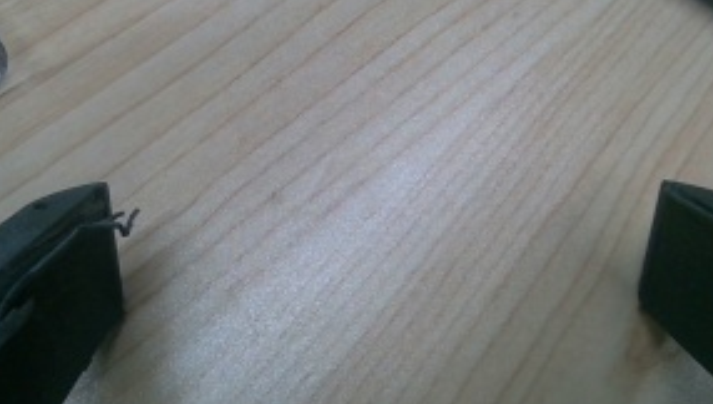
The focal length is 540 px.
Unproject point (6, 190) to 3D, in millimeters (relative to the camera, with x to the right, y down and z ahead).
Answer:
(-68, -2, 100)

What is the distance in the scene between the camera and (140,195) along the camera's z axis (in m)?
0.101

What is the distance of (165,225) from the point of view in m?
0.099

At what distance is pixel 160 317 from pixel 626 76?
10.7 centimetres

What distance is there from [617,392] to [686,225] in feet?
0.104

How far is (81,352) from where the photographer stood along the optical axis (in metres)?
0.073

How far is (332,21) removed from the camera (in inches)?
4.74

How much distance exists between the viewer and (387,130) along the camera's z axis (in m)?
0.110

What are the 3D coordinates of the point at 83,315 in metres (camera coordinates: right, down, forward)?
(-0.038, 0.016, 0.073)

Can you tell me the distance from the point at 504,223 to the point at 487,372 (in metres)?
0.027

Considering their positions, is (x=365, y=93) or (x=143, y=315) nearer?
(x=143, y=315)

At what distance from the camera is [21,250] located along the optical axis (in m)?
0.062

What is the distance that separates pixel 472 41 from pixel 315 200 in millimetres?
52

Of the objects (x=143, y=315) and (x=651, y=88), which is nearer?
(x=143, y=315)

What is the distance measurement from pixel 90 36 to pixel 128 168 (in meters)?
0.036

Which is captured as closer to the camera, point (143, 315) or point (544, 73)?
point (143, 315)

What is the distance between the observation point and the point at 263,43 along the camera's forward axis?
4.60 inches

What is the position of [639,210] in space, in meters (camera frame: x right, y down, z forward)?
(0.054, 0.001, 0.106)

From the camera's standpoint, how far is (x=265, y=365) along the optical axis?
91mm

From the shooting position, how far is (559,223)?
0.343ft

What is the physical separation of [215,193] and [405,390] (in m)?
0.049
